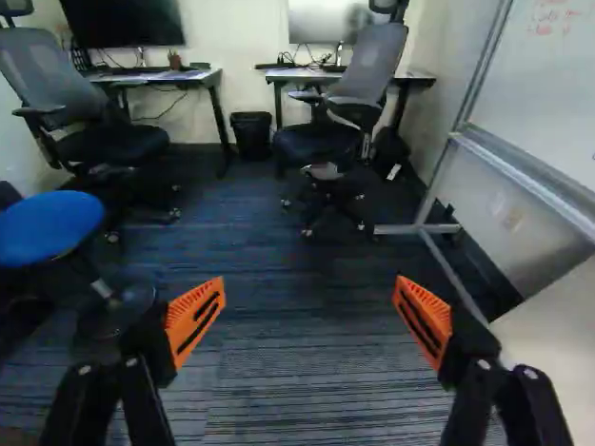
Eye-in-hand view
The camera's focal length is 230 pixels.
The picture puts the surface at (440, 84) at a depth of 1.57 m.
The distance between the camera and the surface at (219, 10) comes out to 1.75 m.
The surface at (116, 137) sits 1.33 m from the camera.
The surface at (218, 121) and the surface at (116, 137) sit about 0.98 m from each other.
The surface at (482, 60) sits 0.84 m from the camera.
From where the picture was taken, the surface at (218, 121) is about 2.14 m away.
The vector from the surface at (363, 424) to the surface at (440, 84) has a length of 2.02 m.
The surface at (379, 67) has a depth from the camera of 1.06 m.
